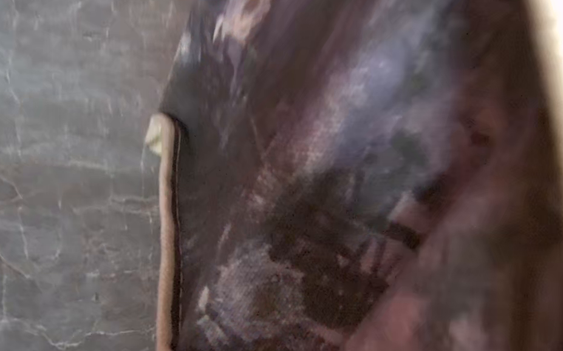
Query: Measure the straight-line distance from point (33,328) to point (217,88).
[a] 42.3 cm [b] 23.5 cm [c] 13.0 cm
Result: c
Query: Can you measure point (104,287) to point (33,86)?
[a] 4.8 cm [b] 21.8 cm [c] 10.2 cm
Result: c
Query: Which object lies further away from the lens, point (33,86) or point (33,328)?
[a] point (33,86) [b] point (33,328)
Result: a
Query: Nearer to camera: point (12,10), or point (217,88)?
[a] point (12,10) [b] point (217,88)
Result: b
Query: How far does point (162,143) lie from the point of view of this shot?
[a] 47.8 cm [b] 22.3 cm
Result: b
